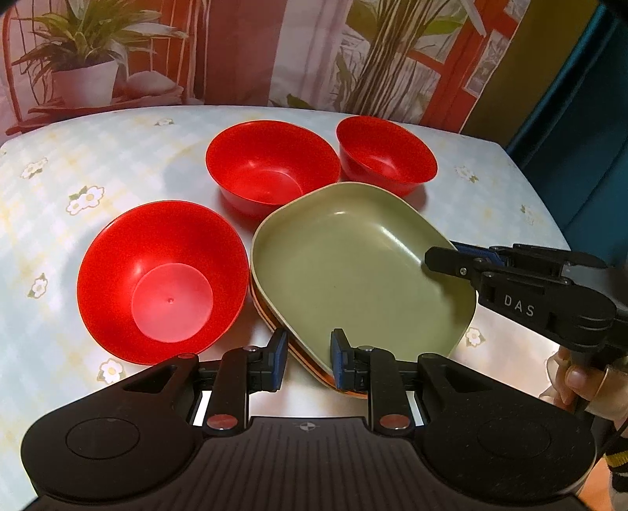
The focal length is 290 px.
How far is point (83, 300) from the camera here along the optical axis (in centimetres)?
14.5

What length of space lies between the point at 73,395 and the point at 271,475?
205 mm

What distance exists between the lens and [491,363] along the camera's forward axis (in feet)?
0.773

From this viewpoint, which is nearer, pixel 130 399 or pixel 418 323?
pixel 130 399

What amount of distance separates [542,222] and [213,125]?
1.823 ft

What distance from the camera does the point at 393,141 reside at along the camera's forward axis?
33.1 centimetres

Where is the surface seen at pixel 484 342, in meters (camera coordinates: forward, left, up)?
(0.247, -0.176, -0.078)

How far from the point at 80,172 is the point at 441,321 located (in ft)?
1.294

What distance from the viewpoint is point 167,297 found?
0.204m

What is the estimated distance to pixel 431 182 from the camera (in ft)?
1.175

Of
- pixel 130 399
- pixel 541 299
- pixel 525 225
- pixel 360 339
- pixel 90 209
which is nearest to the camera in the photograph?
pixel 130 399

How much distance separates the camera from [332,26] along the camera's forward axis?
0.338 meters

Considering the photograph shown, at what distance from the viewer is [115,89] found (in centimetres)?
34.9

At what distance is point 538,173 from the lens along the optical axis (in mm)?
488

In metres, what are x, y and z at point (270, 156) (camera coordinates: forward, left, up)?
(0.286, 0.039, 0.110)

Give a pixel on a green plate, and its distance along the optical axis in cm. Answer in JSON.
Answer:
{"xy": [353, 271], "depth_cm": 20.2}

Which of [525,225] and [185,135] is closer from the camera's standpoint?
[185,135]

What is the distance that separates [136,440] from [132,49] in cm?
51.2
